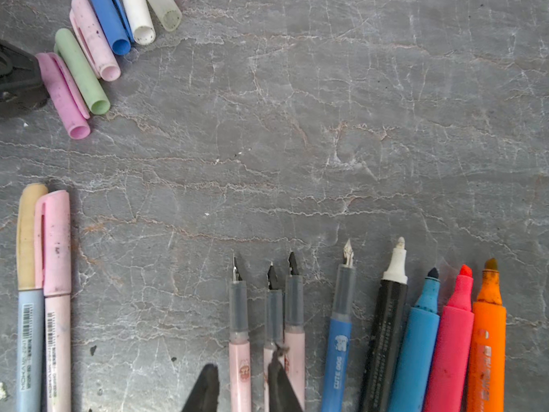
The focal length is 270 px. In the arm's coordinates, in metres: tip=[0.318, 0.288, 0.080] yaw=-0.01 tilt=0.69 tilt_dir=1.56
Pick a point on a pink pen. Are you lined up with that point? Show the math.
Pink pen: at (240, 348)
Where the gripper would land if lowered vertically: (238, 349)
Gap right in the picture ≈ 0.001 m
Gap up in the picture ≈ 0.000 m
Picture right, in the arm's axes = (cos(yaw), sin(yaw)) = (cos(-0.01), sin(-0.01)) = (1.000, -0.010)
Picture up, in the arm's axes = (-sin(yaw), cos(yaw)) = (0.010, 1.000)
Move = gap right × picture right + gap up × picture up = 0.001 × (1.000, -0.010) + 0.000 × (0.010, 1.000) = (0.001, 0.000) m
Target = tip + move = (0.318, 0.288) + (0.001, 0.000) = (0.319, 0.288) m
Distance to move = √(0.001² + 0.000²) = 0.001 m
Lined up (within 0.02 m)? 0.001 < 0.02, so yes
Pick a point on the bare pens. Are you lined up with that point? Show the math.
Bare pens: at (339, 348)
Where the gripper would land if lowered vertically: (238, 349)
Gap right in the picture ≈ 0.057 m
Gap up in the picture ≈ 0.001 m
Picture right, in the arm's axes = (cos(yaw), sin(yaw)) = (cos(-0.01), sin(-0.01)) = (1.000, -0.010)
Picture up, in the arm's axes = (-sin(yaw), cos(yaw)) = (0.010, 1.000)
Move = gap right × picture right + gap up × picture up = 0.057 × (1.000, -0.010) + 0.001 × (0.010, 1.000) = (0.057, 0.000) m
Target = tip + move = (0.318, 0.288) + (0.057, 0.000) = (0.375, 0.288) m
Distance to move = √(0.057² + 0.000²) = 0.057 m
Lined up (within 0.02 m)? 0.057 ≥ 0.02, so no
